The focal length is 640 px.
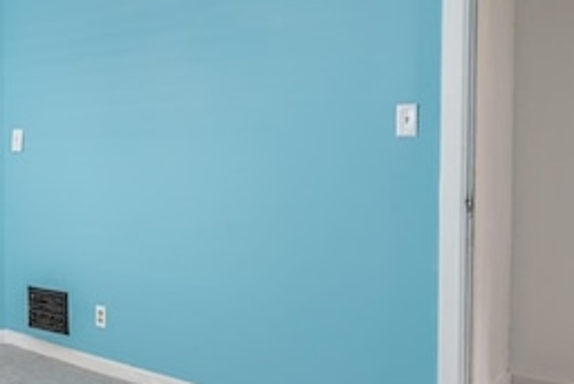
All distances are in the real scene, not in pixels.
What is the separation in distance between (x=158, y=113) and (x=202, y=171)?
397mm

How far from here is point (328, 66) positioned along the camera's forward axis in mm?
2670

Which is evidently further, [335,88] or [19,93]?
[19,93]

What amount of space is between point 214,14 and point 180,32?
204 mm

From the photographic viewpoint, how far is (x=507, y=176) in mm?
3361

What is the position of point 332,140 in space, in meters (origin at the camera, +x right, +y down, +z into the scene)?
(0.16, -0.21, 2.67)

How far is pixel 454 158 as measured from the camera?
2.45 metres

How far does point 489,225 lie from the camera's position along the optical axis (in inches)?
121

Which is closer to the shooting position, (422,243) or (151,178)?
(422,243)

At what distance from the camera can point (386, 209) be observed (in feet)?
8.50

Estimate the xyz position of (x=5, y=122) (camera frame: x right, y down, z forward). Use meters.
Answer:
(-1.73, -0.43, 3.67)

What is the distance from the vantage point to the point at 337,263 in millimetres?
2690

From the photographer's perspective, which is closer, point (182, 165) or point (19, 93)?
point (182, 165)

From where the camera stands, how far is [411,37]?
8.26ft

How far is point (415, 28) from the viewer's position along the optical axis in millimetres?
2507

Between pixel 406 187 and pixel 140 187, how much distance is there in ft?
4.37

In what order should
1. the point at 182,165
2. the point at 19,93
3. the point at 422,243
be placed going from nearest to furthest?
1. the point at 422,243
2. the point at 182,165
3. the point at 19,93

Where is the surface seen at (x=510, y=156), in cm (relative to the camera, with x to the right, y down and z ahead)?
(101, -18, 338)

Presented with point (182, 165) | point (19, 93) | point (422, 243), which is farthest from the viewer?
point (19, 93)

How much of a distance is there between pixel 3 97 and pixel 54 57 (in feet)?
1.63

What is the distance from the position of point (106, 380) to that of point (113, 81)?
1553 millimetres

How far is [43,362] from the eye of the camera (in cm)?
339

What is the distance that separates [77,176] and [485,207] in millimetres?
2016
